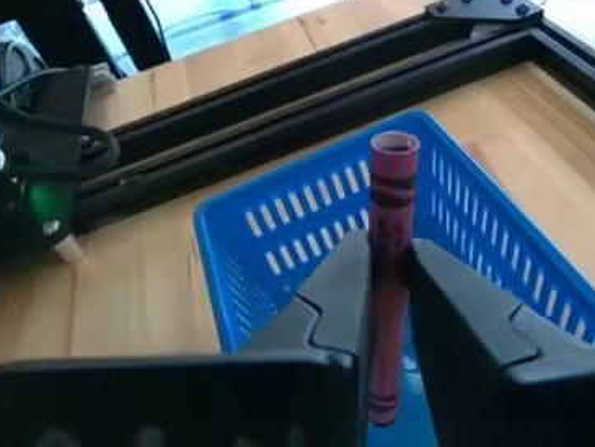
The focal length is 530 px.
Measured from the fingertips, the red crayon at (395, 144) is 26 mm away.
